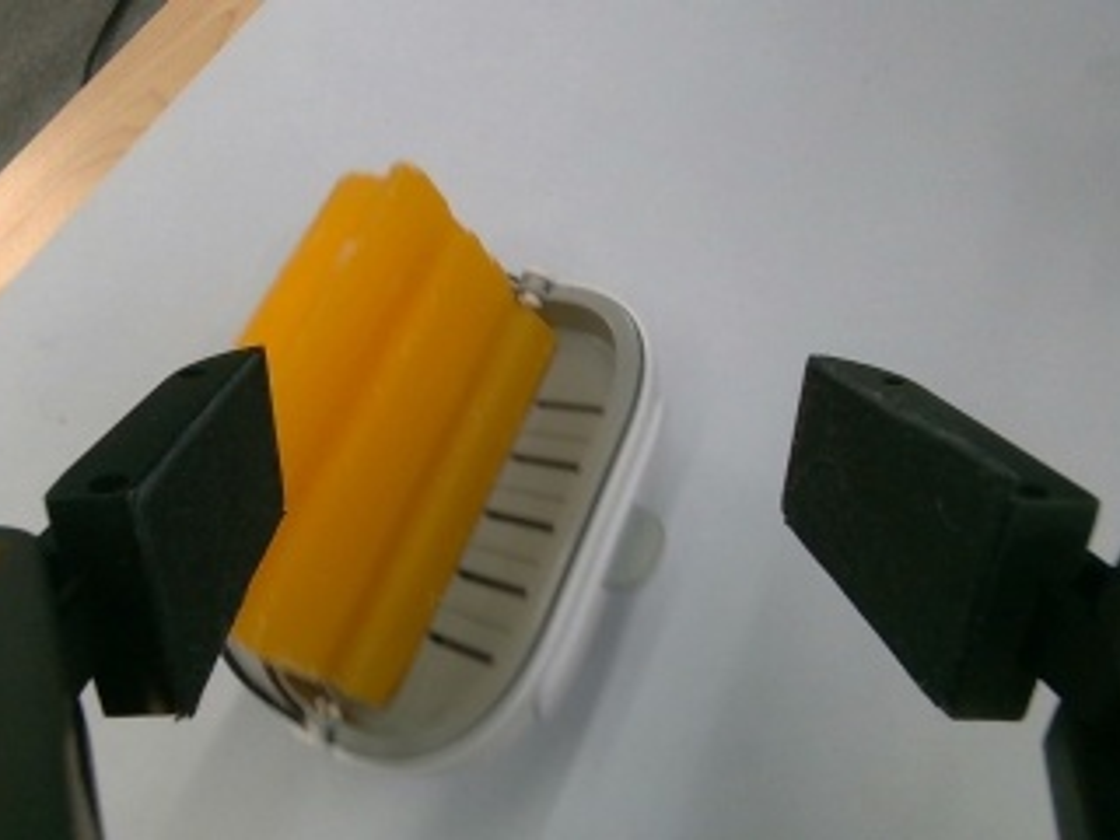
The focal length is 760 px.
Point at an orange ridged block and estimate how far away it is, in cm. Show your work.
Position in the image: (397, 334)
Edge pixels: (257, 655), (454, 222)
Span in pixels = √((454 − 257)² + (655 − 222)²) = 476 px
Physical span ≈ 11.4 cm
Depth = focal length × physical span ÷ span in pixels = 760 × 11.4 ÷ 476 = 18.2 cm
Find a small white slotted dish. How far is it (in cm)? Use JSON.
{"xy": [568, 533], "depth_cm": 18.5}
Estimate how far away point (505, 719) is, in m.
0.167
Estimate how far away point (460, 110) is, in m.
0.292
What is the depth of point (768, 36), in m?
0.296
